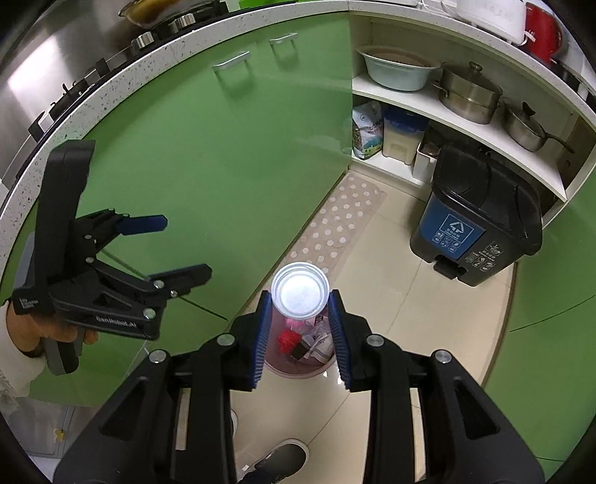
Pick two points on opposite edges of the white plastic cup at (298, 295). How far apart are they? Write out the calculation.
Actual size ~ 3.2 cm
Edge pixels: (292, 319), (307, 263)
Size in pixels = sqrt((307 - 292)**2 + (319 - 263)**2) = 58 px
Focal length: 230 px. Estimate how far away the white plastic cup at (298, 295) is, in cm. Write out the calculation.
Distance = focal length * actual size / size in pixels = 230 * 3.2 / 58 = 12.7 cm
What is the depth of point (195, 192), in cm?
37.0
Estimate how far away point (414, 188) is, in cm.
90.0
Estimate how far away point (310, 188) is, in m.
0.77
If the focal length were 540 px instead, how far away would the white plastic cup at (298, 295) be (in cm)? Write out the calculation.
Distance = focal length * actual size / size in pixels = 540 * 3.2 / 58 = 29.8 cm
